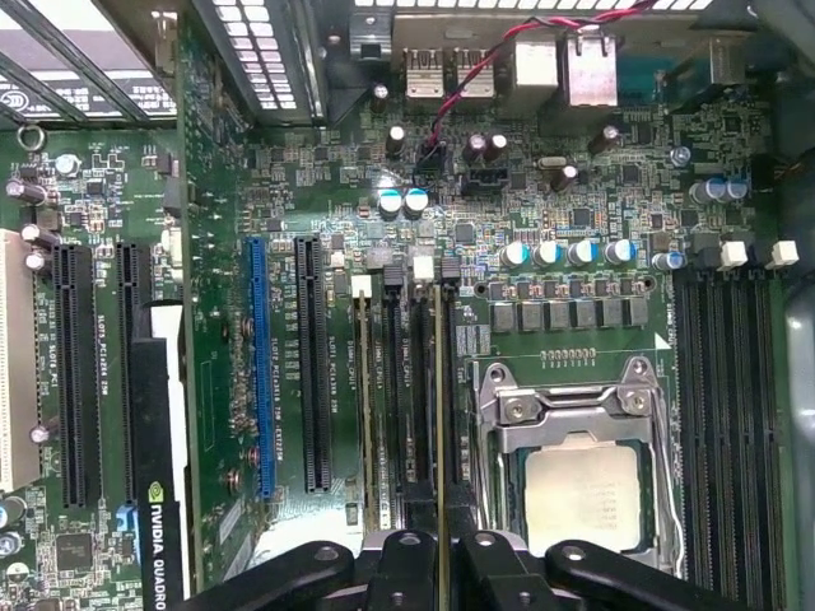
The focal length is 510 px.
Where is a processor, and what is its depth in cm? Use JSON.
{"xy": [580, 489], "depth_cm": 18.4}
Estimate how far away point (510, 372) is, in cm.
18.8
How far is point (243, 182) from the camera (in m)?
0.167
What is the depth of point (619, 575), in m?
0.099
